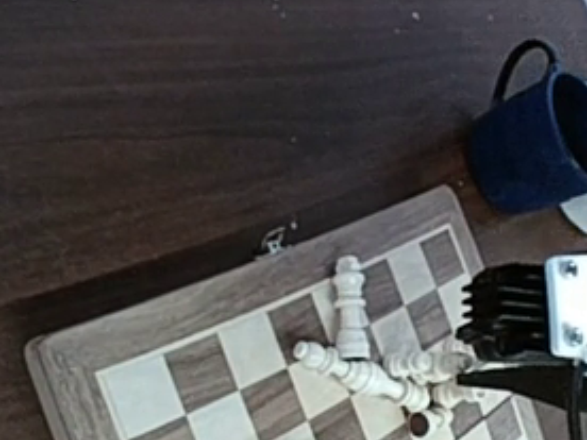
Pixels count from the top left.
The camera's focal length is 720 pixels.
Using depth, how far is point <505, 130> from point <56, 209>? ~32 cm.
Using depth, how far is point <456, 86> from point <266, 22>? ~18 cm.
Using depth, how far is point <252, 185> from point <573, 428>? ~21 cm.
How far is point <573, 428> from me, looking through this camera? ~30 cm.
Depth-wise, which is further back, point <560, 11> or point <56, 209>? Point <560, 11>.
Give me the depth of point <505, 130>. ~49 cm.
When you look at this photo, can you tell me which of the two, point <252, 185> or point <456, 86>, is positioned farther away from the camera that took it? Point <456, 86>.
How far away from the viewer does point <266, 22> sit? ~44 cm.
